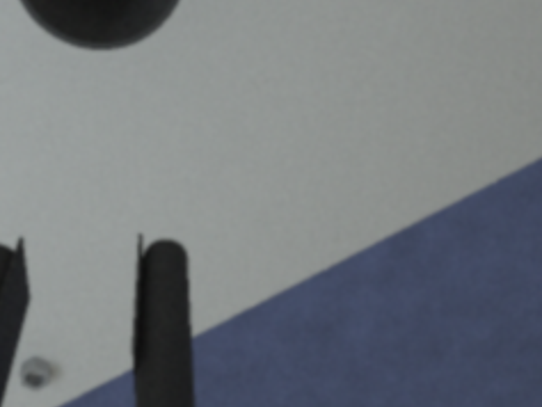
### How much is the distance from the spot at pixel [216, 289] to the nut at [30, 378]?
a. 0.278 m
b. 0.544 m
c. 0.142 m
c

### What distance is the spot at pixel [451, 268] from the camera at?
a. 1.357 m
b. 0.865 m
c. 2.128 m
a

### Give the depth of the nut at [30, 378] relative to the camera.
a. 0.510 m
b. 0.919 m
a

